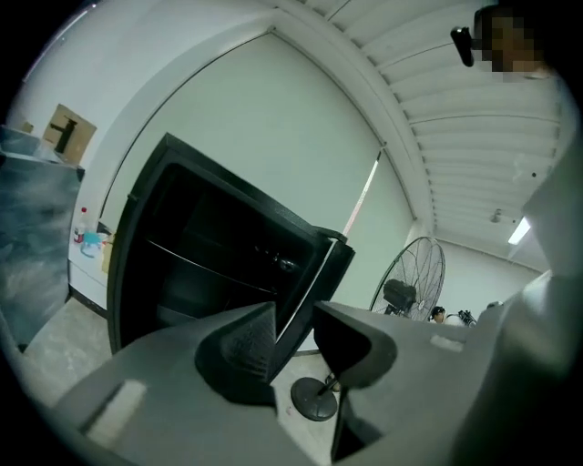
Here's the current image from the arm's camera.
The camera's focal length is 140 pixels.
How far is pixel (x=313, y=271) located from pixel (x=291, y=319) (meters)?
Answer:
roughly 0.116 meters
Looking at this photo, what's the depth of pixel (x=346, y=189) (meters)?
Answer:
I'd estimate 1.146 meters.
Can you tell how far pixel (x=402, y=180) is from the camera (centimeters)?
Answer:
Roughly 160.4 centimeters from the viewpoint.
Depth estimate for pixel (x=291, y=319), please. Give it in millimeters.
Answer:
265 millimeters, roughly.
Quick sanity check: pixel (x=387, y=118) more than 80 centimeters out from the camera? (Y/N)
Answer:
Y
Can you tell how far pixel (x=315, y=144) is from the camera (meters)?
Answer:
0.925 meters or so.
